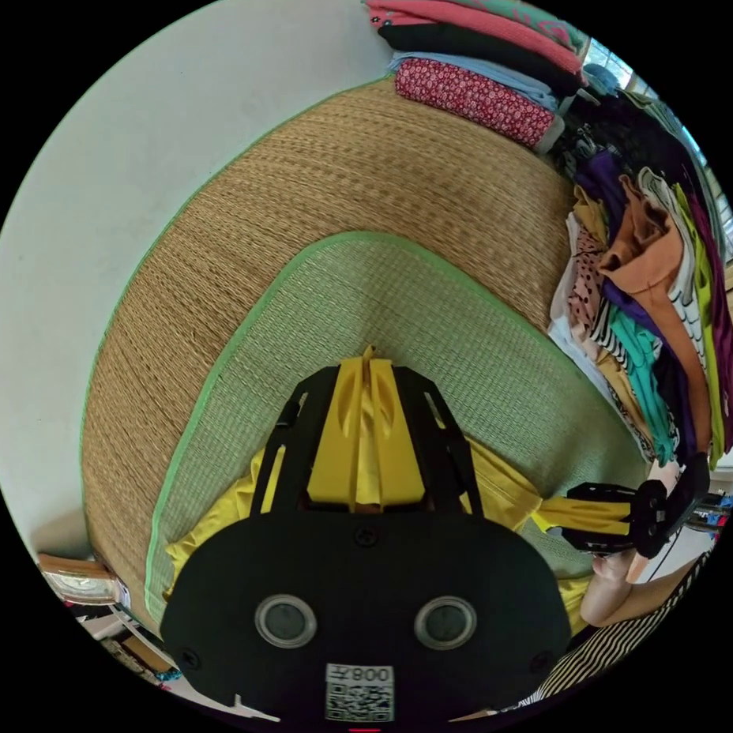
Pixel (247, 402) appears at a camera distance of 169 mm.
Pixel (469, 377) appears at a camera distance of 171 mm.
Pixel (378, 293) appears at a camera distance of 180 mm.
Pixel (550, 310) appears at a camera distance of 167 mm.
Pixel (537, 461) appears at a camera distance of 160 mm.
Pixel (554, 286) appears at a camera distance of 180 mm.
